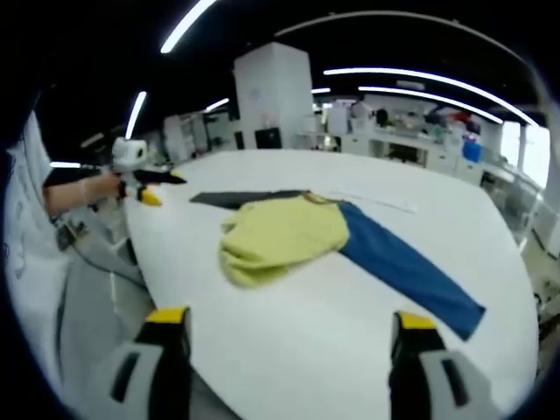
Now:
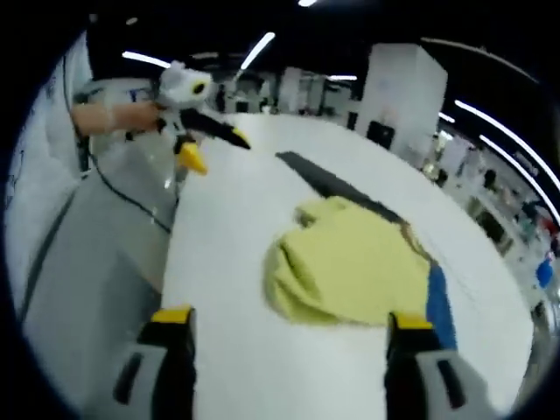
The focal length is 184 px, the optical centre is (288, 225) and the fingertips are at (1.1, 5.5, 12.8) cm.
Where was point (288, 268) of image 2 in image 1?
[234, 256]
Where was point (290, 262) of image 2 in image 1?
[233, 253]
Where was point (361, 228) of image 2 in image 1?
[272, 212]
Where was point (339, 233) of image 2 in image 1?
[255, 222]
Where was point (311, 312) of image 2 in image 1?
[265, 272]
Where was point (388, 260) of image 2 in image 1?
[302, 219]
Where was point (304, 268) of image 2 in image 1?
[244, 251]
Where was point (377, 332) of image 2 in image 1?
[320, 261]
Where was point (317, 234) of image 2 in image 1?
[241, 230]
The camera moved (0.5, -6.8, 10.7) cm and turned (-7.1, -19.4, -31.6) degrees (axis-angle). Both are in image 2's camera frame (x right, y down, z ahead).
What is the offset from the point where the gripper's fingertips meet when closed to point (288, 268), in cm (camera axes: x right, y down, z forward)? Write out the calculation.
Same point in image 1: (234, 256)
Lens distortion: small
Without the rotation = (234, 256) rotated by (7.1, 19.4, 31.6) degrees = (293, 218)
Shift in y = 218 − 268 = -50 px
Pixels from centre = 218 − 225 = -7 px
Depth = (focal length × move down − pixels from centre × move ahead) ÷ shift = (184 × (-6.8) − (-7) × 10.7) ÷ (-50) = (-1251.2 − (-74.9)) ÷ (-50) = -1176.3 ÷ (-50) = 23.5 cm
Right of the camera ≈ 0.1 cm
Down from the camera ≈ 5.7 cm
From the fingertips = (right, down, depth) − fingertips = (0.1, 5.7, 23.5) − (1.1, 5.5, 12.8) = (-1.0, 0.2, 10.7) cm
Would the fingertips close on that exact spot? no
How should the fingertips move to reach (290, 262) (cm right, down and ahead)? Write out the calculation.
Same point in image 1: (233, 253)
Lens distortion: small
Without the rotation = (233, 253) rotated by (7.1, 19.4, 31.6) degrees = (294, 215)
Shift in y = 215 − 262 = -47 px
Pixels from centre = 215 − 225 = -10 px
Depth = (focal length × move down − pixels from centre × move ahead) ÷ shift = (184 × (-6.8) − (-10) × 10.7) ÷ (-47) = (-1251.2 − (-107)) ÷ (-47) = -1144.2 ÷ (-47) = 24.3 cm
Right of the camera = (x − centre x) × depth ÷ focal length = (290 − 288) × 24.3 ÷ 184 = 0.3 cm
Down from the camera = (y − centre y) × depth ÷ focal length = (262 − 225) × 24.3 ÷ 184 = 4.9 cm
From the fingertips = (right, down, depth) − fingertips = (0.3, 4.9, 24.3) − (1.1, 5.5, 12.8) = (-0.8, -0.6, 11.5) cm
Would the fingertips close on that exact spot? no
